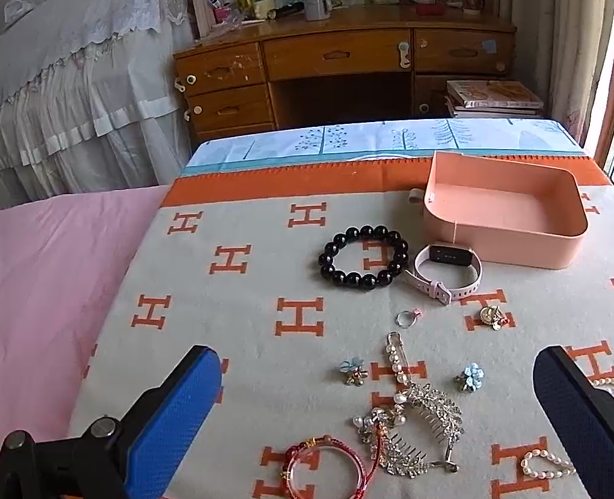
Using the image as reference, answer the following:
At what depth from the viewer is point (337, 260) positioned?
38.8cm

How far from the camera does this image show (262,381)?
303mm

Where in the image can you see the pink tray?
[506, 219]

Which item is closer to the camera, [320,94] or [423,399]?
[423,399]

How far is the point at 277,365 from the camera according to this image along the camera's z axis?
312 mm

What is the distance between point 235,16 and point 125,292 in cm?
141.0

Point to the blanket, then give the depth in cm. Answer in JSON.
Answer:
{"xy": [256, 270], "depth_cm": 39.8}

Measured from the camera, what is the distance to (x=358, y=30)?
3.328ft

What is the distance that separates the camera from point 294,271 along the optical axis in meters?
0.387

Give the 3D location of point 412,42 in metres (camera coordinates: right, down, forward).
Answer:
(0.308, -0.659, 1.004)

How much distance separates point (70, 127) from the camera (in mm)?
1281

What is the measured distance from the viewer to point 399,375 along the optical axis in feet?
0.909

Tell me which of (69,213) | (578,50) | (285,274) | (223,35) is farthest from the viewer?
(223,35)

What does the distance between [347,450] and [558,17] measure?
100.5 cm

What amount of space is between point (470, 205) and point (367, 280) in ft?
0.552

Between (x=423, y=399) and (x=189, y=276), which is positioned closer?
(x=423, y=399)

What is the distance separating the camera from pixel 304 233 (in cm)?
42.7

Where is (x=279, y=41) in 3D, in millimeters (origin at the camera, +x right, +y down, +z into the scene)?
(-115, -681, 1084)

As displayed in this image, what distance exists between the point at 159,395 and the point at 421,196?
0.400m
